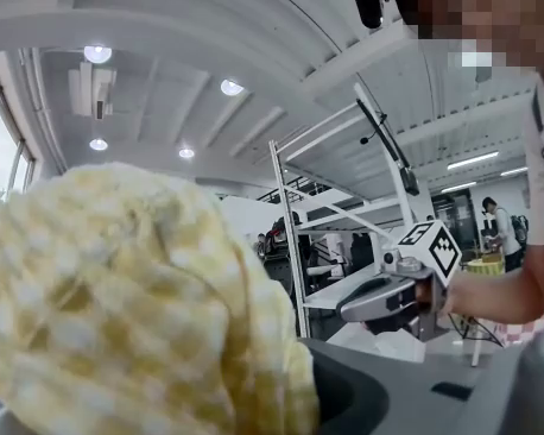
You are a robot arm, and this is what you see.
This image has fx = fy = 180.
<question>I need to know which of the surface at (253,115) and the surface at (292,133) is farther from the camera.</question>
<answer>surface at (292,133)</answer>
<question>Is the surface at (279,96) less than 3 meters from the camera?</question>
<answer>yep</answer>
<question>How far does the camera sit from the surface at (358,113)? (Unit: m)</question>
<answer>0.81</answer>
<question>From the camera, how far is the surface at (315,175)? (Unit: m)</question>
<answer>1.44</answer>
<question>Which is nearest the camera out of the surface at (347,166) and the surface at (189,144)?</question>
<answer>surface at (347,166)</answer>
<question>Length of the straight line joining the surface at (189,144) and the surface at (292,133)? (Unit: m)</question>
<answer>4.35</answer>
